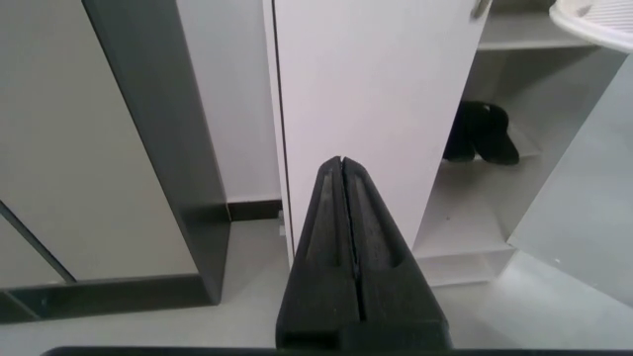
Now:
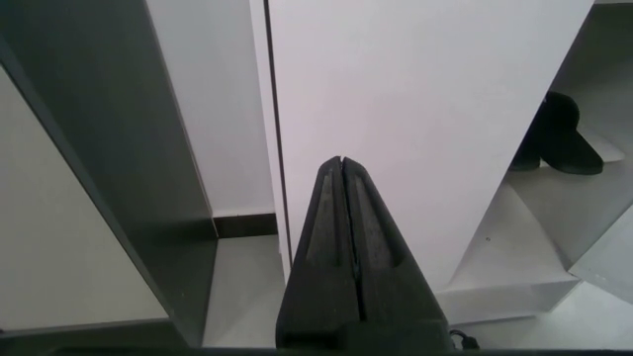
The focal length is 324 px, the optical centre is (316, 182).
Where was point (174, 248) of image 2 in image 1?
[202, 222]
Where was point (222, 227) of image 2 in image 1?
[234, 212]
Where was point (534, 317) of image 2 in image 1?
[487, 283]
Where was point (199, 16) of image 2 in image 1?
[222, 46]
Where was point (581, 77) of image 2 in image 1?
[514, 91]
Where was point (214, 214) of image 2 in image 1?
[228, 200]
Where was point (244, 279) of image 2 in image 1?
[253, 253]
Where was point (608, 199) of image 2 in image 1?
[530, 184]
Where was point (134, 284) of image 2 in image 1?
[175, 244]
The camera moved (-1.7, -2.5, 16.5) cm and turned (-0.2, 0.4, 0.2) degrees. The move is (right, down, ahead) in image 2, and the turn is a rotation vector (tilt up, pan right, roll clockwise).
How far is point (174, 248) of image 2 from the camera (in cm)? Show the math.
In image 1: (202, 222)
Lens distortion: small
With the camera's turn undone = (202, 222) rotated by (0.2, -0.4, -0.2) degrees = (200, 221)
Disparity in y = 221 - 248 = -27 px
Pixels from centre = 221 - 182 = 39 px
Depth = (focal length * move down - pixels from centre * move ahead) / disparity = (324 * (-2.5) - 39 * 16.5) / (-27) = (-810 - 643.5) / (-27) = -1453.5 / (-27) = 53.8 cm
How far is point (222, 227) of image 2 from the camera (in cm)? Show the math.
In image 1: (234, 212)
Lens distortion: small
With the camera's turn undone = (234, 212) rotated by (0.2, -0.4, -0.2) degrees = (232, 211)
Disparity in y = 211 - 227 = -16 px
Pixels from centre = 211 - 182 = 29 px
Depth = (focal length * move down - pixels from centre * move ahead) / disparity = (324 * (-2.5) - 29 * 16.5) / (-16) = (-810 - 478.5) / (-16) = -1288.5 / (-16) = 80.5 cm
